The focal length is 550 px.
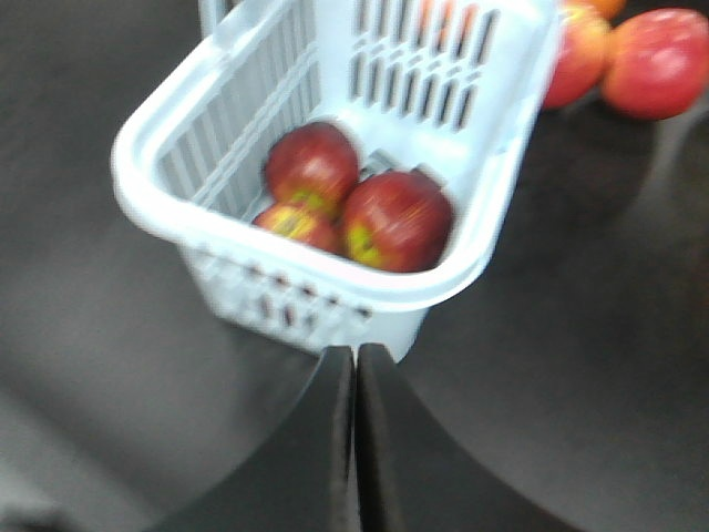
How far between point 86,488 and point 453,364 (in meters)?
0.239

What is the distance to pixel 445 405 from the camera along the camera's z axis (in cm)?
36.8

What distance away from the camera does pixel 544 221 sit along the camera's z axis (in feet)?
1.531

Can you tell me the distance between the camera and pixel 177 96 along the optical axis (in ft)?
1.006

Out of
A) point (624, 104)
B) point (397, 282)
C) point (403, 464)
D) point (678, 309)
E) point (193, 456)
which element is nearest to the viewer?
point (403, 464)

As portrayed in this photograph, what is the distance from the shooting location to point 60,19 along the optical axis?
0.585 metres

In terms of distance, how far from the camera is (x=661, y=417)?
373 millimetres

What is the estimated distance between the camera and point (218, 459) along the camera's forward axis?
34.0 centimetres

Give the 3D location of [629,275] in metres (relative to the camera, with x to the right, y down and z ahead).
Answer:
(0.221, 0.019, 0.440)

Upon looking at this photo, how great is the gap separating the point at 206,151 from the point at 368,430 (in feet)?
0.917

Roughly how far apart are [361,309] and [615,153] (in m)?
0.349

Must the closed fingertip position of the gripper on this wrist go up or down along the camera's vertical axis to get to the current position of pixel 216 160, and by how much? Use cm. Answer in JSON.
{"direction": "up", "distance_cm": 8.8}

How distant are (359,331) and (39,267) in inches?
9.93

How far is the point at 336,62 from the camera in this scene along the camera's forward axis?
45.5 cm

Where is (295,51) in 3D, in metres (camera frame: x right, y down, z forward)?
(-0.040, -0.147, 0.408)

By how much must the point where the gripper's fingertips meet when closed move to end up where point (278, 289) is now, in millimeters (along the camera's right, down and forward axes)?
(-41, -8, 193)

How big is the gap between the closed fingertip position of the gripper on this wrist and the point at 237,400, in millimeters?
261

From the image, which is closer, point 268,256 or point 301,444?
point 301,444

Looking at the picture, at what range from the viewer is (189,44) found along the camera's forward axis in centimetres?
57.8

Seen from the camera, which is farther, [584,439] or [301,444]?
[584,439]

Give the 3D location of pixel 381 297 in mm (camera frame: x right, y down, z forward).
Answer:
(14, 21, 247)

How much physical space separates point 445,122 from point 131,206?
28.7 centimetres

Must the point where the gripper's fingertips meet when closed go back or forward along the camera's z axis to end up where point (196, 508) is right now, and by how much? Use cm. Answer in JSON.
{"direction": "back", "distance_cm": 5.7}

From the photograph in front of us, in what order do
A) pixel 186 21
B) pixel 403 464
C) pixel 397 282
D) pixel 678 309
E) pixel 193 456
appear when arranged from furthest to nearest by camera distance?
pixel 186 21 → pixel 678 309 → pixel 193 456 → pixel 397 282 → pixel 403 464

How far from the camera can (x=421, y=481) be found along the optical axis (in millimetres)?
70

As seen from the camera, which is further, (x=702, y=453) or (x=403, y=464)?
(x=702, y=453)

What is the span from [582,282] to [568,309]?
0.030 meters
